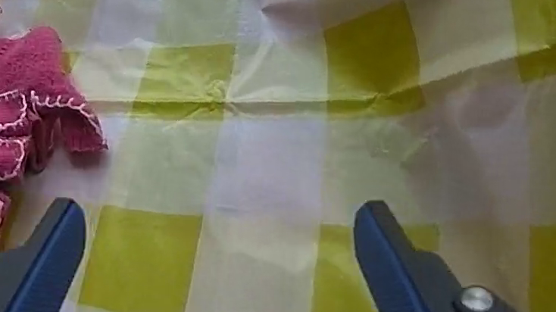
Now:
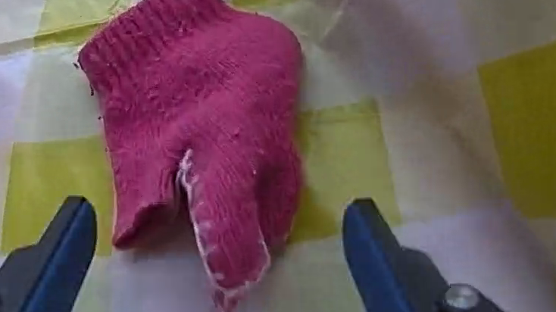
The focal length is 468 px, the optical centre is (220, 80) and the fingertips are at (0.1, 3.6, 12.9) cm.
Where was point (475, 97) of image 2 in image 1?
[522, 249]
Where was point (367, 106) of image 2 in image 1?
[429, 229]
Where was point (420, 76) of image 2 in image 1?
[481, 216]
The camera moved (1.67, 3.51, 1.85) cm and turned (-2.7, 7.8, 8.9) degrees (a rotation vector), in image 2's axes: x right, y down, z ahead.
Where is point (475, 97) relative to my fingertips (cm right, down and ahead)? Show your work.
Match in image 1: (522, 249)
Lens distortion: too large to triangulate
Depth by eye: about 14.5 cm
Right of the camera: about 8.8 cm
Down from the camera: about 0.6 cm
From the fingertips = (right, down, depth) - fingertips = (8.8, 0.6, 14.5) - (0.1, 3.6, 12.9) = (8.7, -3.0, 1.6) cm
Between the fingers? no
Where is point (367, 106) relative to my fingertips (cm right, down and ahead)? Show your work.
Match in image 1: (429, 229)
Lens distortion: too large to triangulate
Depth by eye: about 18.5 cm
Right of the camera: about 6.0 cm
Down from the camera: about 1.1 cm
From the fingertips = (right, down, depth) - fingertips = (6.0, 1.1, 18.5) - (0.1, 3.6, 12.9) = (5.9, -2.5, 5.6) cm
Between the fingers? no
